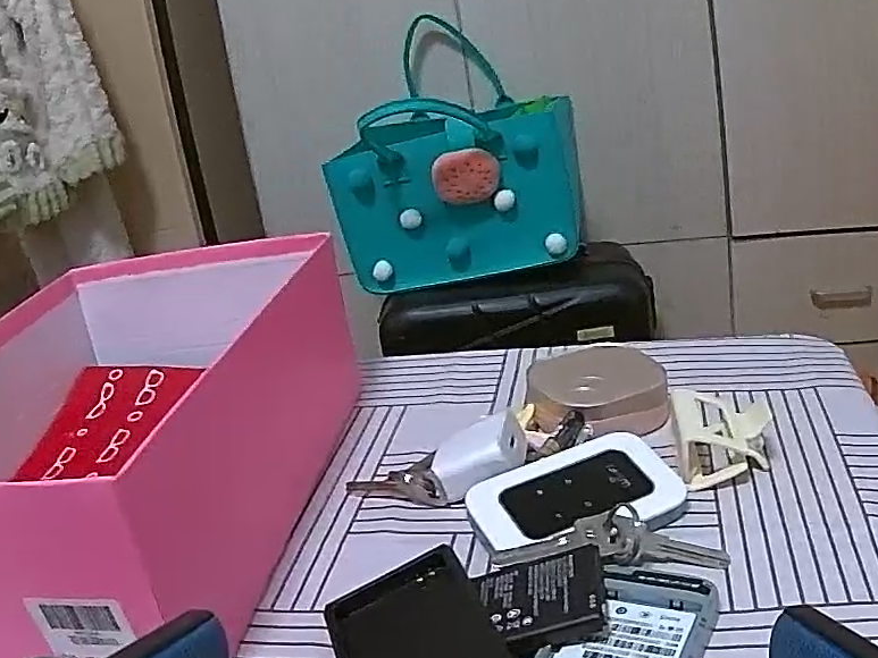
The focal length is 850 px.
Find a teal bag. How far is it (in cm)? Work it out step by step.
Position in the image: (457, 196)
Endpoints: (323, 169), (571, 123)
Apparent span = sqrt((571 - 323)**2 + (169 - 123)**2) = 252 px
True span ~ 31.6 cm
Distance from the camera = focal length * true span / apparent span = 850 * 31.6 / 252 = 106.6 cm
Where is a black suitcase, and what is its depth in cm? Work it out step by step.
Position in the image: (519, 310)
Endpoints: (381, 307), (655, 288)
Apparent span = sqrt((655 - 381)**2 + (307 - 288)**2) = 275 px
True span ~ 35.7 cm
Distance from the camera = focal length * true span / apparent span = 850 * 35.7 / 275 = 110.3 cm
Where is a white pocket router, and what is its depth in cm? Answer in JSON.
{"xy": [576, 503], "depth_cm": 38.3}
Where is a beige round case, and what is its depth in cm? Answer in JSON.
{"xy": [599, 384], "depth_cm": 48.4}
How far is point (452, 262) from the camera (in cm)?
108.7
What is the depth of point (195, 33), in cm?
124.8
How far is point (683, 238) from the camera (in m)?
1.215
